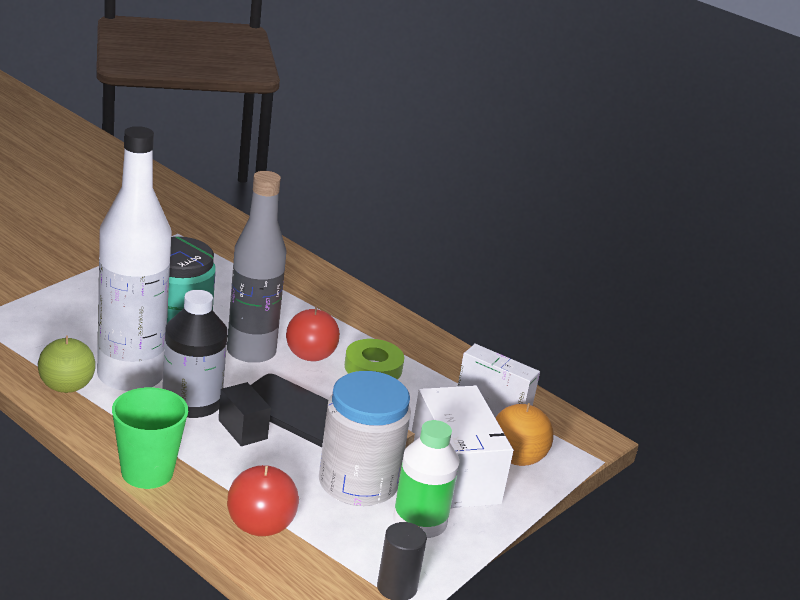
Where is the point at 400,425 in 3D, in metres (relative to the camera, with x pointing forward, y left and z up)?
(1.318, -0.001, -0.126)

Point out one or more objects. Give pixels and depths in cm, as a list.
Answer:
- bottle [196, 354]: 140.7 cm
- jar [364, 438]: 130.6 cm

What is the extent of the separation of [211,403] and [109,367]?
0.12 meters

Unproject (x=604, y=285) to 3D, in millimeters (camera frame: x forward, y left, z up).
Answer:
(3496, -546, 39)

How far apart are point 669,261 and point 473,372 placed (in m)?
2.28

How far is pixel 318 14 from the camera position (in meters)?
5.07

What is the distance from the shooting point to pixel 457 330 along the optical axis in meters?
3.20

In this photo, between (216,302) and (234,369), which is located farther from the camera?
(216,302)

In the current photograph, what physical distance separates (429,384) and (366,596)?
375mm

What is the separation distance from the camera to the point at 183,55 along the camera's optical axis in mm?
3265

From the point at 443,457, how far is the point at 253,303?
34.5 centimetres

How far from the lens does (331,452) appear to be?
1.33 meters

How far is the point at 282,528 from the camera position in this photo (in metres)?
1.28

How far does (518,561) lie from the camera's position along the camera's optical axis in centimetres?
250.4

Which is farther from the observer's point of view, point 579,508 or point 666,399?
point 666,399

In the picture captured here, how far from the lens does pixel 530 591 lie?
243.6 centimetres

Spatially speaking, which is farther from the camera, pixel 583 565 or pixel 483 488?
pixel 583 565

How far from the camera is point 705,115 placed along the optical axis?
4688mm
